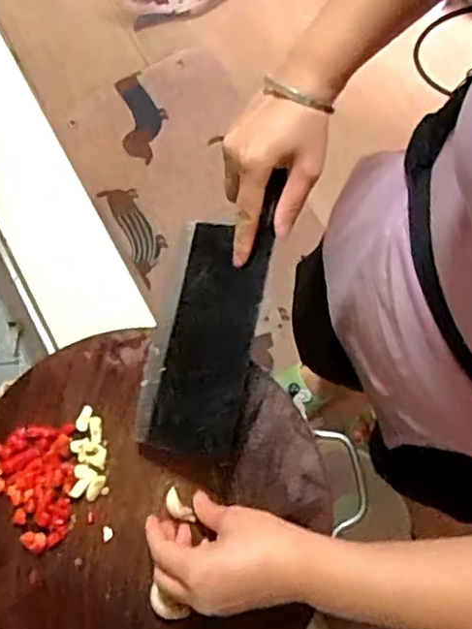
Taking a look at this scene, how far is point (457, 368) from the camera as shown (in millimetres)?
447

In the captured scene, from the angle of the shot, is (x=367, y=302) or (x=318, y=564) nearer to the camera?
(x=318, y=564)

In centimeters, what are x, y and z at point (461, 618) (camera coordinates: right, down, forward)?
(14.2, 19.1, 40.6)

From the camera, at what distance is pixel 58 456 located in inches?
21.89

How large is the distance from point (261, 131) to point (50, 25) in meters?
1.321

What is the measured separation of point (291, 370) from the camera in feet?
4.414

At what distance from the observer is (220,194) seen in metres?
1.515

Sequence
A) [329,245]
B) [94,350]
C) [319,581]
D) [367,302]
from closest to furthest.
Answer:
[319,581] < [367,302] < [94,350] < [329,245]

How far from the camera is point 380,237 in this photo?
51.2 centimetres

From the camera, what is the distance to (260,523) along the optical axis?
0.488m

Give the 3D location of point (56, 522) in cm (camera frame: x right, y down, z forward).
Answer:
(-14.9, 17.4, 54.5)

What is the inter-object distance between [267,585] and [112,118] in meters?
1.356

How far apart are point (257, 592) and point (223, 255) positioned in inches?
10.32

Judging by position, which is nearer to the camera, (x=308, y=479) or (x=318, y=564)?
(x=318, y=564)

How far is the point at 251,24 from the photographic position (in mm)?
1556

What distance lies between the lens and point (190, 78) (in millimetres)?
1548

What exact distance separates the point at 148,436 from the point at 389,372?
204mm

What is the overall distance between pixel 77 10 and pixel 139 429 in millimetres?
1383

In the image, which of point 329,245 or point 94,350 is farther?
point 329,245

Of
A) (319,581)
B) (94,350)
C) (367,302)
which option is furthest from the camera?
(94,350)

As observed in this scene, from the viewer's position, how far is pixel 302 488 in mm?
549

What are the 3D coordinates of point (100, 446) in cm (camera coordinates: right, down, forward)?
(-11.7, 11.3, 56.1)

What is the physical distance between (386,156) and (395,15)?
0.483 ft
